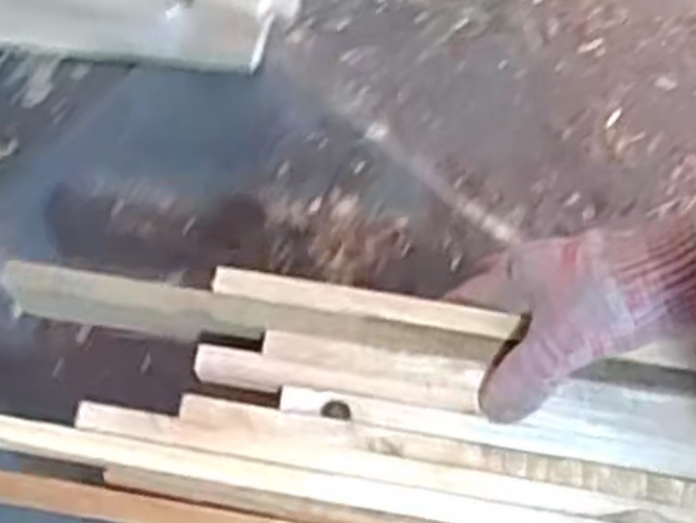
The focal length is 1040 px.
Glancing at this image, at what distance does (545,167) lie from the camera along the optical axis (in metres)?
0.767

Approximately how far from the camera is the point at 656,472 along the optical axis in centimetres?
51.7

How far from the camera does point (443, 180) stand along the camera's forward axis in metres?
0.770

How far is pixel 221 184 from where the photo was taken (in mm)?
776

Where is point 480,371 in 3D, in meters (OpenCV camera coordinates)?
(0.068, 0.056, 0.530)

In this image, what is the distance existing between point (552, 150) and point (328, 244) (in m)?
0.182

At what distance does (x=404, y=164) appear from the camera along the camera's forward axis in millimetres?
774

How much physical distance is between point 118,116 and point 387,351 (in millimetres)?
353

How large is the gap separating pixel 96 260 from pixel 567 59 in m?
0.386

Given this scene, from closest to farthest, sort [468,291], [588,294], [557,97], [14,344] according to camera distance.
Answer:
[588,294] → [468,291] → [14,344] → [557,97]

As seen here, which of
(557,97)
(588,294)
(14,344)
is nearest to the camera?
(588,294)

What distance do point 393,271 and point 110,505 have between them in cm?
30.2

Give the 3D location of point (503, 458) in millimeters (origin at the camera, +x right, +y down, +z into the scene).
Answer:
(79, 99, 518)

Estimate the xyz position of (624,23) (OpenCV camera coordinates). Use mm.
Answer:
(216, -185, 821)

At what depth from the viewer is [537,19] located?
822 mm

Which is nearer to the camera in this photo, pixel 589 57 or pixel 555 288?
pixel 555 288

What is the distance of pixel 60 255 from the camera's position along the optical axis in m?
0.757

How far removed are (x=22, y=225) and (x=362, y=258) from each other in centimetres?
24.6

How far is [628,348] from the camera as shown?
50.3 cm

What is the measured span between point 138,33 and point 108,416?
366mm

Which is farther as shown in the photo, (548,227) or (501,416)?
(548,227)

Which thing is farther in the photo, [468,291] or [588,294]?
[468,291]

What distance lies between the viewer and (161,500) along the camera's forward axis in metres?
0.506
